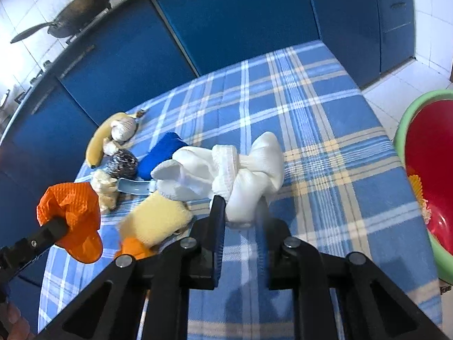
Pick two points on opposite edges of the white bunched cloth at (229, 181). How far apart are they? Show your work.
Physical size ≈ 8.3 cm
Edge pixels: (161, 194), (284, 172)
Apparent size = √((284 − 161)² + (194 − 172)²) = 125 px
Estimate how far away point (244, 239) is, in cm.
16.3
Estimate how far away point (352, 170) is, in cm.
16.4
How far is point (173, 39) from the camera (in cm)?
53.5
